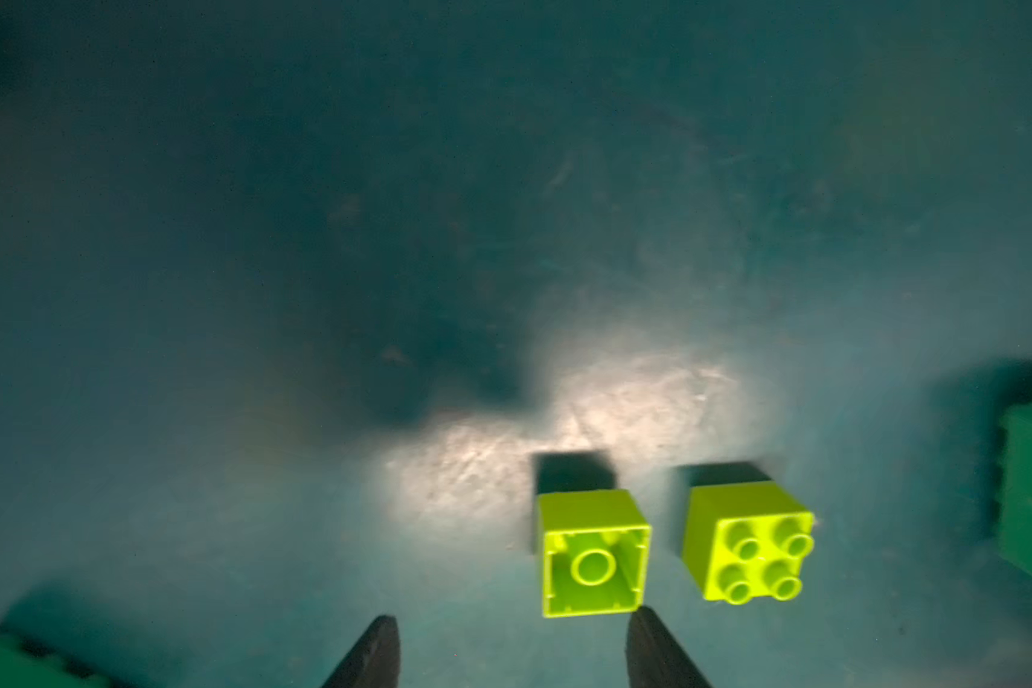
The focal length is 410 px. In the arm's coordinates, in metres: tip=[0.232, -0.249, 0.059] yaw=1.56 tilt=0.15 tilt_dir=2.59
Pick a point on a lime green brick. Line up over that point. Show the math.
Lime green brick: at (593, 527)
Where the gripper would land: (494, 489)
Offset right in the picture: about 0.029 m
Offset up in the picture: about -0.002 m
Picture right, in the arm's axes = (cos(yaw), sin(yaw)) = (cos(1.56), sin(1.56)) = (0.011, 1.000)
Picture up, in the arm's axes = (-sin(yaw), cos(yaw)) = (-1.000, 0.011)
Move = offset right * picture right + offset up * picture up = 0.029 * (0.011, 1.000) + (-0.002) * (-1.000, 0.011) = (0.002, 0.029) m
New position = tip + move = (0.232, -0.249) + (0.002, 0.029) = (0.234, -0.220) m
Distance to move = sqrt(0.002^2 + 0.029^2) = 0.029 m
Lined up to begin with (within 0.02 m)? 0.029 >= 0.02, so no
